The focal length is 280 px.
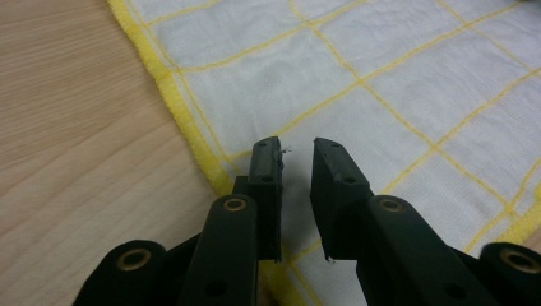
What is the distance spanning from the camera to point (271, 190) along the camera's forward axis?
2.90 inches

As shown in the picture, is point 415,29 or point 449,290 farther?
point 415,29

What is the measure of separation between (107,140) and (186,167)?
0.116 ft

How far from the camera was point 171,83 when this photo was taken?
5.16 inches

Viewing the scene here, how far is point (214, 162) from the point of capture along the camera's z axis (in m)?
0.11

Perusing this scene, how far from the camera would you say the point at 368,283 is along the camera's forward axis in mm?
64

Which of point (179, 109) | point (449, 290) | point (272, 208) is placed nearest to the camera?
point (449, 290)

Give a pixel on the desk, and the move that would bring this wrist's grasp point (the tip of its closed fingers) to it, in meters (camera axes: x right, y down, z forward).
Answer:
(70,139), offset (-0.092, -0.008, 0.001)

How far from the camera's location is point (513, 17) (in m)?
0.19

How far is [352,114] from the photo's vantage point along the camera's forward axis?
5.25 inches

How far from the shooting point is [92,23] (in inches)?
5.71

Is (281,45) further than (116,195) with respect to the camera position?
Yes

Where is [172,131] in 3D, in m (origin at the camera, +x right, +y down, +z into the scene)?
(-0.042, -0.009, 0.119)

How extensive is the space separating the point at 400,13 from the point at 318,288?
0.17 metres

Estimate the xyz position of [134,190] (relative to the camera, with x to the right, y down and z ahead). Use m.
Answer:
(-0.052, 0.014, 0.106)

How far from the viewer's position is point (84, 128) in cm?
11.6

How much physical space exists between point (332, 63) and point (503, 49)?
0.11 metres

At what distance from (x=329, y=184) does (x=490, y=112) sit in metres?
0.12

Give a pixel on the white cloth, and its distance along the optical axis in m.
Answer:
[356, 70], 0.147 m
